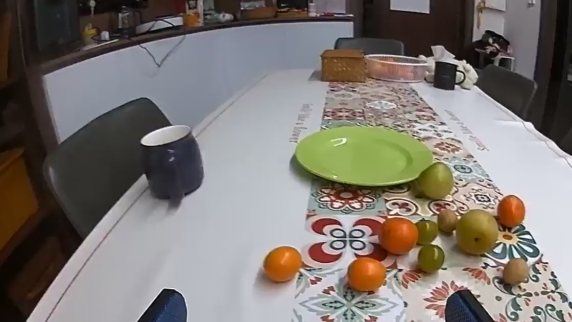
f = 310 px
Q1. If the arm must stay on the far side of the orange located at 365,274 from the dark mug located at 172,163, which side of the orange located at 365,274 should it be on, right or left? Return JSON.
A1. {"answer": "right"}

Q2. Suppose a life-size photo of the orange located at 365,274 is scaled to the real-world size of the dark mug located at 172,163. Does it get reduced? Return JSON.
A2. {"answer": "no"}

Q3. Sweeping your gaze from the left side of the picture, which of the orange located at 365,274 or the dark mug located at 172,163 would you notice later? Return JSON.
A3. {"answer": "the orange"}

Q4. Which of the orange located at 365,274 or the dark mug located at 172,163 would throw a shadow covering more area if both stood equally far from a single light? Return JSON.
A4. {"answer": "the dark mug"}

